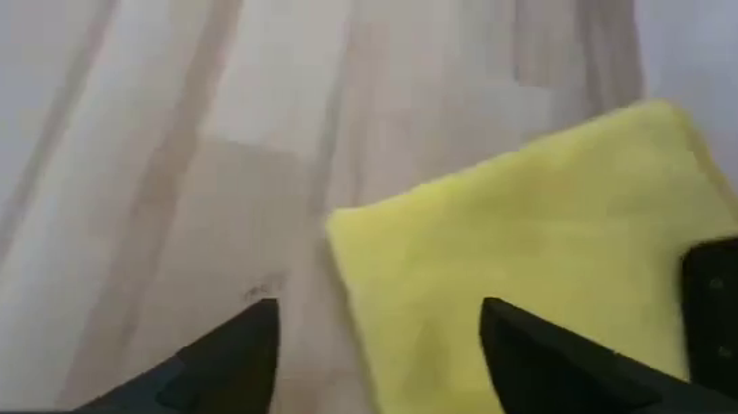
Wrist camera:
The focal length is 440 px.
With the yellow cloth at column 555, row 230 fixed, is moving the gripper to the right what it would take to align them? yes
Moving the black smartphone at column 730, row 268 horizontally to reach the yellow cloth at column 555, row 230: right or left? left
